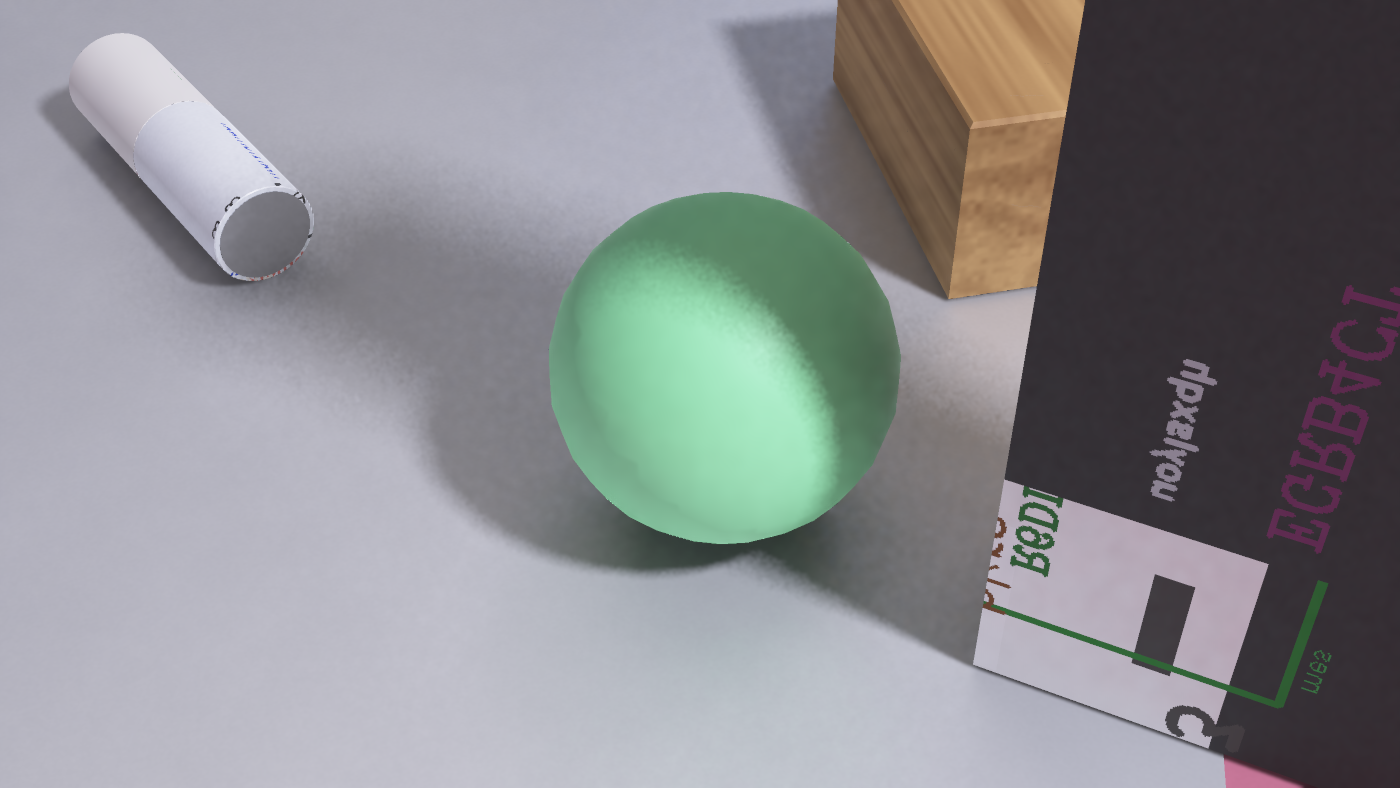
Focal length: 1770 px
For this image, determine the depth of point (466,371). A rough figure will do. About 33 centimeters
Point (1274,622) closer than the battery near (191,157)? Yes
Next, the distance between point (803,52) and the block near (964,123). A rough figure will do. About 10 centimeters
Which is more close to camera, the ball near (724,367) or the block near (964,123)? The ball
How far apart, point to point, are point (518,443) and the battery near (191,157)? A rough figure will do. About 9 centimeters
